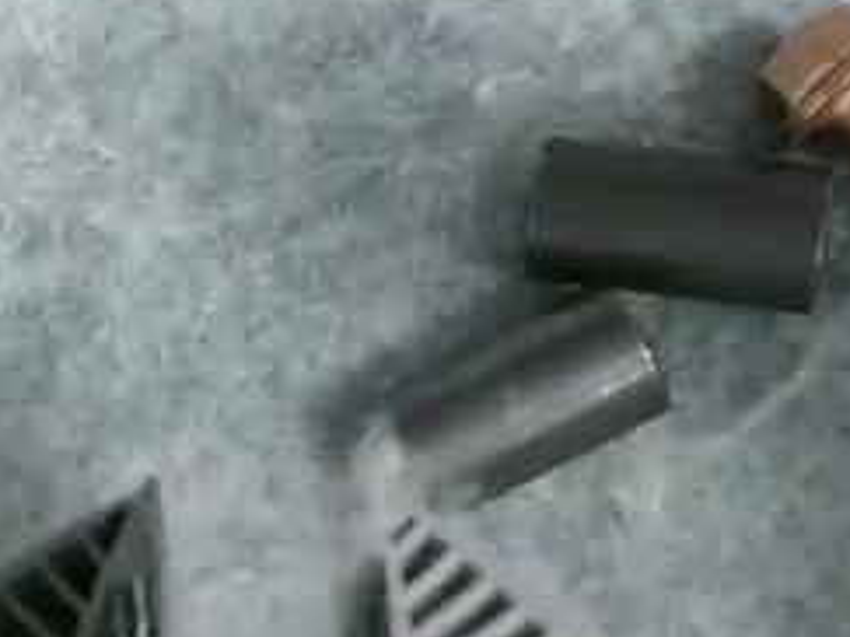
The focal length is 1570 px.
[INFO] the black sleeve near x=526, y=404 physical width: 1.6 cm
[INFO] depth of the black sleeve near x=526, y=404: 18.0 cm
[INFO] real length of the black sleeve near x=526, y=404: 3.0 cm
